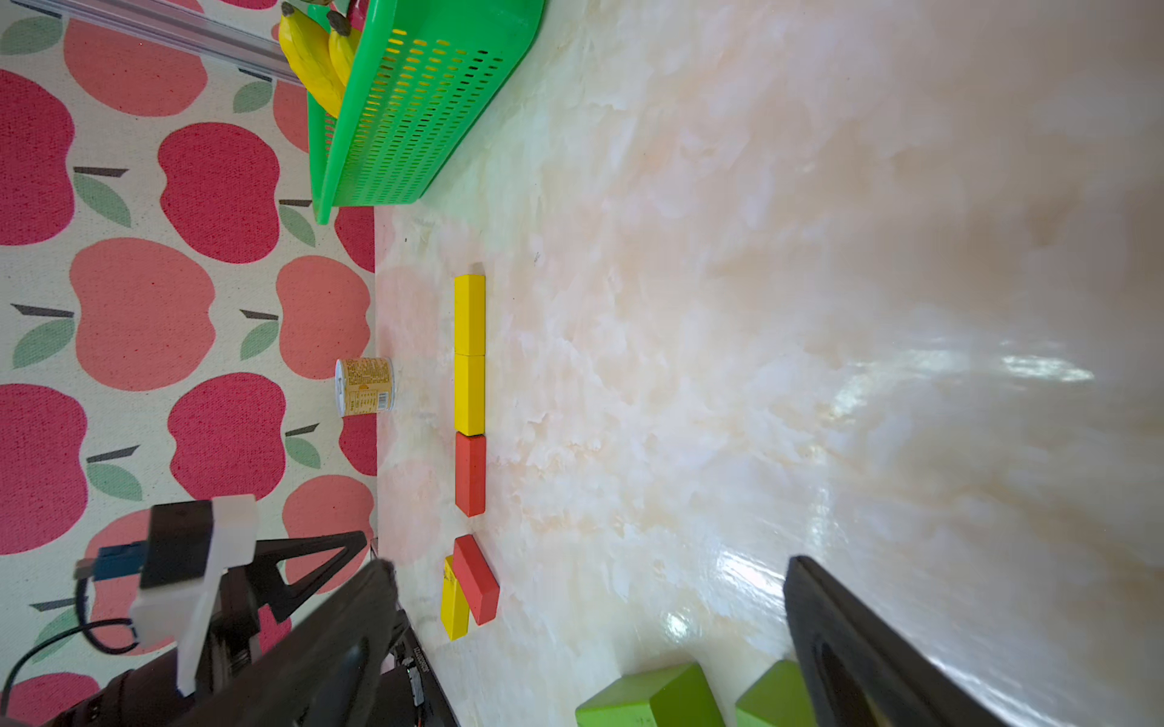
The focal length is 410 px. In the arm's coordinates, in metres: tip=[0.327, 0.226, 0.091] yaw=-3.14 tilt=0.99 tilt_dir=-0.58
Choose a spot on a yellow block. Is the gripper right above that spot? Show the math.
Yellow block: pixel (470, 283)
Spot straight below the gripper: (763, 510)
Offset right in the picture ≈ -0.233 m
Offset up in the picture ≈ 0.106 m
Picture right, in the arm's axes = (cos(yaw), sin(yaw)) = (cos(-3.14), sin(-3.14)) = (-1.000, -0.002)
Picture up, in the arm's axes = (-sin(yaw), cos(yaw)) = (0.002, -1.000)
Move = offset right · picture right + offset up · picture up = -0.233 · (-1.000, -0.002) + 0.106 · (0.002, -1.000) = (0.233, -0.106) m
Goal = tip + move = (0.327, 0.226) + (0.233, -0.106) = (0.560, 0.120) m
Distance to move = √(0.233² + (-0.106)²) = 0.256 m
Lined up (within 0.02 m)? 0.256 ≥ 0.02, so no
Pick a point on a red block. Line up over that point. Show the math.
Red block: pixel (470, 569)
Spot straight below the gripper: (763, 510)
Offset right in the picture ≈ -0.240 m
Offset up in the picture ≈ -0.109 m
Picture right, in the arm's axes = (cos(yaw), sin(yaw)) = (cos(-3.14), sin(-3.14)) = (-1.000, -0.002)
Picture up, in the arm's axes = (-sin(yaw), cos(yaw)) = (0.002, -1.000)
Move = offset right · picture right + offset up · picture up = -0.240 · (-1.000, -0.002) + (-0.109) · (0.002, -1.000) = (0.240, 0.109) m
Goal = tip + move = (0.327, 0.226) + (0.240, 0.109) = (0.567, 0.335) m
Distance to move = √(0.240² + 0.109²) = 0.264 m
Lined up already (within 0.02 m)? 0.264 ≥ 0.02, so no
